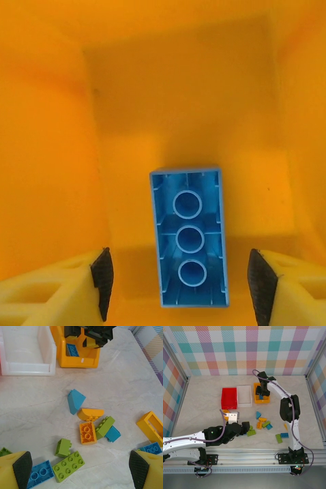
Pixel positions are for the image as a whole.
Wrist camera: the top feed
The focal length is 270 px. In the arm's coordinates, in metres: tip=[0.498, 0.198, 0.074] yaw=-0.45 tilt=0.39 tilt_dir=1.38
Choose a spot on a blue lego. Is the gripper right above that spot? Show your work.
Blue lego: pixel (188, 234)
Spot straight below the gripper: (185, 237)
Offset right in the picture ~ 0.001 m
Offset up in the picture ~ 0.000 m
Picture right, in the arm's axes = (cos(yaw), sin(yaw)) = (cos(-0.45), sin(-0.45)) = (0.900, -0.435)
Picture up, in the arm's axes = (-sin(yaw), cos(yaw)) = (0.435, 0.900)
Move = offset right * picture right + offset up * picture up = 0.001 * (0.900, -0.435) + 0.000 * (0.435, 0.900) = (0.001, 0.000) m
New position = tip + move = (0.498, 0.198) + (0.001, 0.000) = (0.499, 0.198) m
Length of the move = sqrt(0.001**2 + 0.000**2) = 0.001 m
Lined up (within 0.02 m)? 0.001 < 0.02, so yes
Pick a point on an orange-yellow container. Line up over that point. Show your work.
Orange-yellow container: pixel (35, 155)
Spot straight below the gripper: (185, 237)
Offset right in the picture ~ -0.060 m
Offset up in the picture ~ 0.037 m
Picture right, in the arm's axes = (cos(yaw), sin(yaw)) = (cos(-0.45), sin(-0.45)) = (0.900, -0.435)
Picture up, in the arm's axes = (-sin(yaw), cos(yaw)) = (0.435, 0.900)
Move = offset right * picture right + offset up * picture up = -0.060 * (0.900, -0.435) + 0.037 * (0.435, 0.900) = (-0.038, 0.059) m
New position = tip + move = (0.498, 0.198) + (-0.038, 0.059) = (0.460, 0.257) m
Length of the move = sqrt((-0.038)**2 + 0.059**2) = 0.070 m
Already lined up (within 0.02 m)? 0.070 >= 0.02, so no
